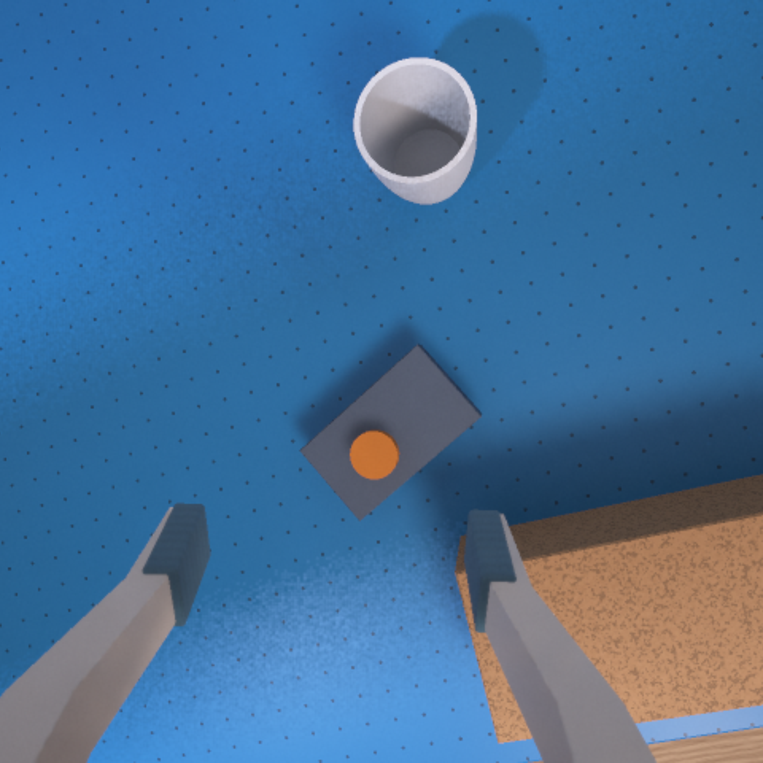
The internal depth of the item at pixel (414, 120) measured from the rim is 5.4 cm.
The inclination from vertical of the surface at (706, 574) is 90 deg.
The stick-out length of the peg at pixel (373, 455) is 0.6 cm.
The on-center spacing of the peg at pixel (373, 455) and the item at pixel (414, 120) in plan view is 13.1 cm.
